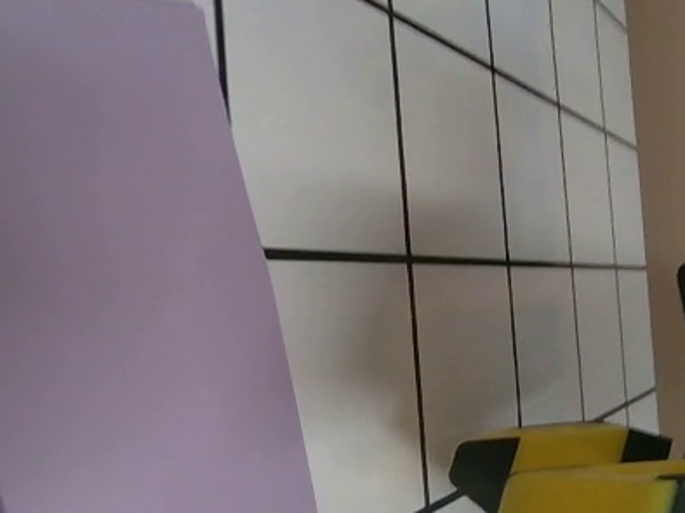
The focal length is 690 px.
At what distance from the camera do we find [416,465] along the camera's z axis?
0.267m

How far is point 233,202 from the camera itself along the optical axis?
0.200 meters

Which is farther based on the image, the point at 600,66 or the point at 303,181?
the point at 600,66

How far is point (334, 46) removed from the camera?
25.2 centimetres

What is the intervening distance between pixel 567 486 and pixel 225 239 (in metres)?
0.111

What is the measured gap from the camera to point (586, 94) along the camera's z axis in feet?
1.658

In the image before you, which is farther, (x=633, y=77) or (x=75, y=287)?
(x=633, y=77)

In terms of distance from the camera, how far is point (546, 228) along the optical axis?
411mm

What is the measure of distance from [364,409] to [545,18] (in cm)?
30.8

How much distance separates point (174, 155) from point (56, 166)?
1.45 inches

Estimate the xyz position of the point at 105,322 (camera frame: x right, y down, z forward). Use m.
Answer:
(-0.056, 0.016, 0.158)

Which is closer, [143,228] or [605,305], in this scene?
[143,228]

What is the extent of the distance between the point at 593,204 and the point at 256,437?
0.366 meters

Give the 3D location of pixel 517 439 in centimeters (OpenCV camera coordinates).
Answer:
(5.9, 6.3, 23.8)

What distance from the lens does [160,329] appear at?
172 mm

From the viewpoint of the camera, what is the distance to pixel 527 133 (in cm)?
40.2

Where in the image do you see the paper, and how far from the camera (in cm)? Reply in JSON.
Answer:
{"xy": [86, 272], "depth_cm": 15.6}

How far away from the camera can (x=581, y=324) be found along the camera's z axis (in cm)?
44.9
